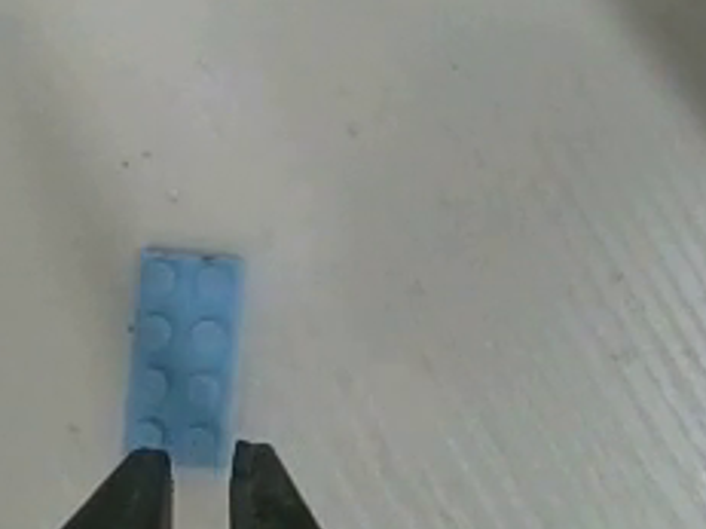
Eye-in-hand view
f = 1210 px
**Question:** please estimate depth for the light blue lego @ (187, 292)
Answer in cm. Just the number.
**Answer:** 17.9

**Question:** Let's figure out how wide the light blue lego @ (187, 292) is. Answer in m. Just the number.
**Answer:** 0.015

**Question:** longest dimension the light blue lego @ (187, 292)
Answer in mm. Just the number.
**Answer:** 31

